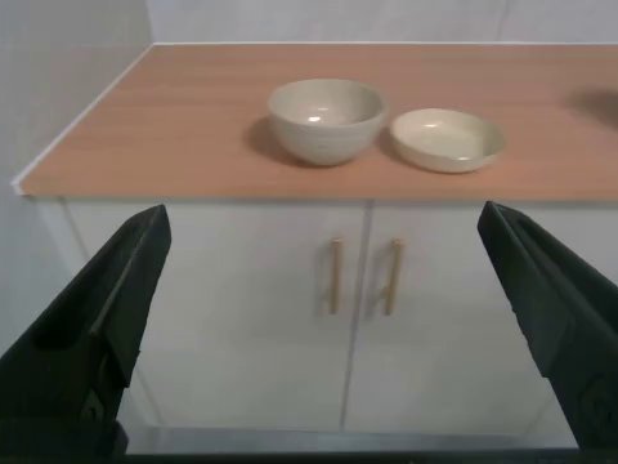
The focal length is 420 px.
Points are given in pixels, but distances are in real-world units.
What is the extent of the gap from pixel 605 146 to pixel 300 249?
423 millimetres

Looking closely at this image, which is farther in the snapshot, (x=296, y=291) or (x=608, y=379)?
(x=296, y=291)

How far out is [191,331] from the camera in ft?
2.12

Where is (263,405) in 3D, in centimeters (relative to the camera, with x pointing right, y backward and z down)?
(-9.4, -84.0, 35.1)

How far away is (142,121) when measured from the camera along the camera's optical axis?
56.8 centimetres

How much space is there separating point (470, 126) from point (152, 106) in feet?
1.47

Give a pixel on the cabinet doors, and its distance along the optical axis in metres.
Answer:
(367,309), 0.625 metres

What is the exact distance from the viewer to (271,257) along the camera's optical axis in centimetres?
53.9

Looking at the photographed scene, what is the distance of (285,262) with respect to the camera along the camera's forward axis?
0.55 meters

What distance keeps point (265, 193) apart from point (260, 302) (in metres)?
0.20

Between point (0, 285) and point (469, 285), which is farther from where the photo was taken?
point (469, 285)

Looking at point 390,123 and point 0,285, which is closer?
point 0,285

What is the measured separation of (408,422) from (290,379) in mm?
317

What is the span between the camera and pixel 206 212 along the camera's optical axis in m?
0.49

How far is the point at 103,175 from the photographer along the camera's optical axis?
454mm

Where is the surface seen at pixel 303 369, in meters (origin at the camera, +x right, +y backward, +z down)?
(-0.011, -0.740, 0.244)

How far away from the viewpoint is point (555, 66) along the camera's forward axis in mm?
798

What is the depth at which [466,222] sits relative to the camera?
1.677 ft
